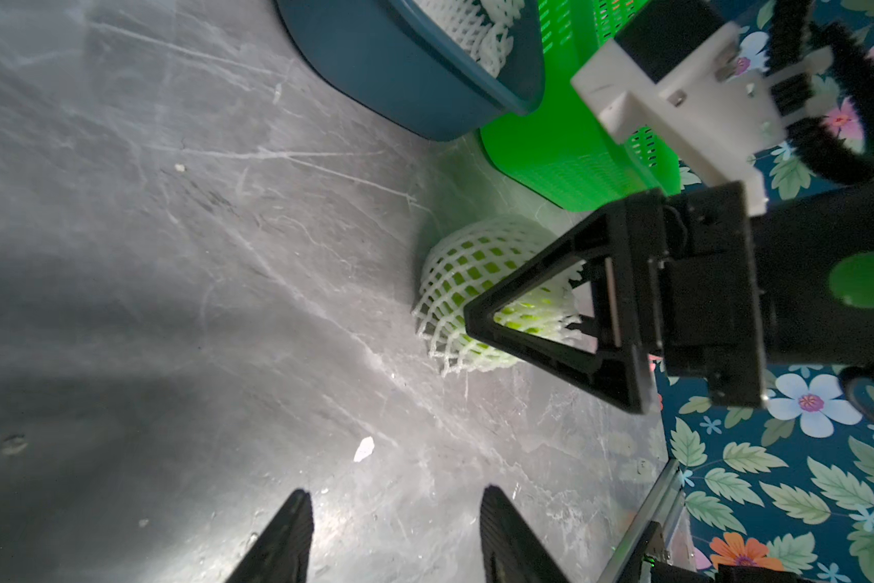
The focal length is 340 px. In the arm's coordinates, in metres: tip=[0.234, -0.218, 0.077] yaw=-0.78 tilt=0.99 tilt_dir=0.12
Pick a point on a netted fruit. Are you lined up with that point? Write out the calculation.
Netted fruit: at (470, 276)
Spot straight below the gripper: (291, 471)
Error right in the image ≈ 0.068 m
Error up in the image ≈ 0.084 m
Image right, in the arm's axes = (cos(yaw), sin(yaw)) = (cos(-0.78), sin(-0.78)) = (0.711, -0.703)
Image up, in the arm's axes = (-sin(yaw), cos(yaw)) = (0.703, 0.711)
Move = error right * image right + error up * image up = 0.068 * (0.711, -0.703) + 0.084 * (0.703, 0.711) = (0.107, 0.012) m
New position = tip + move = (0.234, -0.218) + (0.107, 0.012) = (0.341, -0.206) m
Length of the move = sqrt(0.107^2 + 0.012^2) = 0.108 m
Lined up (within 0.02 m)? 0.108 >= 0.02, so no
